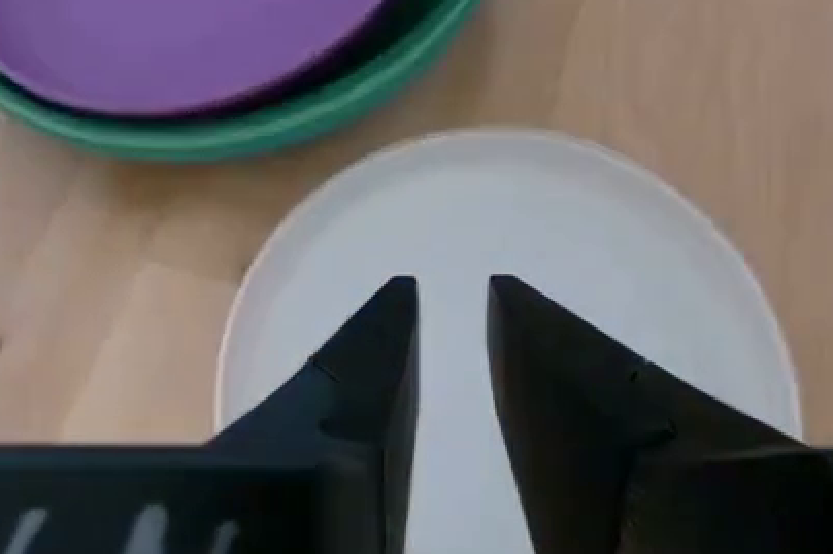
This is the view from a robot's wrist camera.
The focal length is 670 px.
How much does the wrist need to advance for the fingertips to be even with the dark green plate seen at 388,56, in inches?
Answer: 6
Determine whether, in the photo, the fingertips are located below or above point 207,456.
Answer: above
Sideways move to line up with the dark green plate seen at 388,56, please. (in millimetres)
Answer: 10 left
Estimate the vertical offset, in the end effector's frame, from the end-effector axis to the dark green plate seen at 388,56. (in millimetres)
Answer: 22 up
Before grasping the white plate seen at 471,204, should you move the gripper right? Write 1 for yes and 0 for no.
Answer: 1
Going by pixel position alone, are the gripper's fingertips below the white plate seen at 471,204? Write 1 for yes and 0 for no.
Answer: 1
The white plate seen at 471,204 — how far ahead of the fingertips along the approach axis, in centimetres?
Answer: 15
